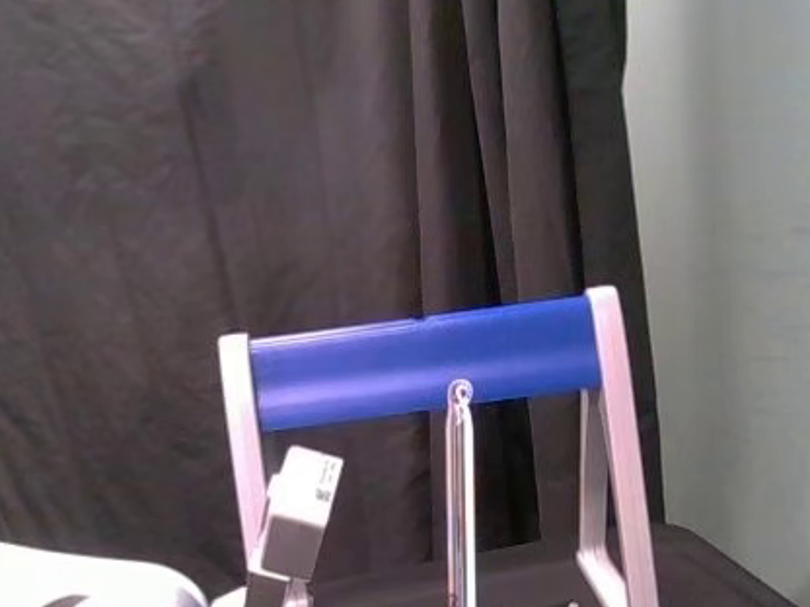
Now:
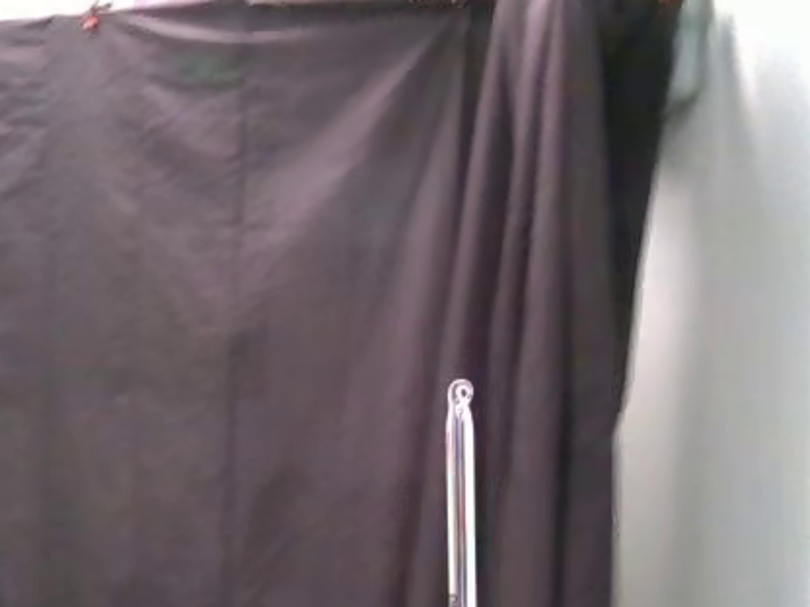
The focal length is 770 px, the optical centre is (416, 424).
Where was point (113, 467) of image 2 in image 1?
[95, 258]
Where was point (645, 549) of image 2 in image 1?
[669, 235]
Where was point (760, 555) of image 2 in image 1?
[796, 189]
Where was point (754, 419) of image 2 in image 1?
[776, 34]
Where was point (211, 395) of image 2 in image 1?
[175, 156]
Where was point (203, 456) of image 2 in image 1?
[183, 224]
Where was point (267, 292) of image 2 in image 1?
[206, 21]
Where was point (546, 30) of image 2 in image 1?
out of view
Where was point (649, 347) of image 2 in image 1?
[646, 3]
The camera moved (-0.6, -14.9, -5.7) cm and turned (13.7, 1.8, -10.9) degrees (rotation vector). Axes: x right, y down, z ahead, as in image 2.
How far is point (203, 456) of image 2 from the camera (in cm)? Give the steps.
In image 1: (183, 224)
Lens distortion: small
Without the rotation = (183, 224) rotated by (-13.7, -1.8, 10.9) degrees = (190, 369)
Disparity in y = 369 − 456 = -87 px
Pixels from centre = 369 − 424 = -55 px
Depth = (focal length × move down − pixels from centre × move ahead) / disparity = (770 × (-14.9) − (-55) × (-5.7)) / (-87) = (-11473 − 313.5) / (-87) = -11786.5 / (-87) = 135.5 cm
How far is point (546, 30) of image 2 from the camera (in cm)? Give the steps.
In image 1: out of view, so can't triangulate
Depth by eye ≈ 107.2 cm
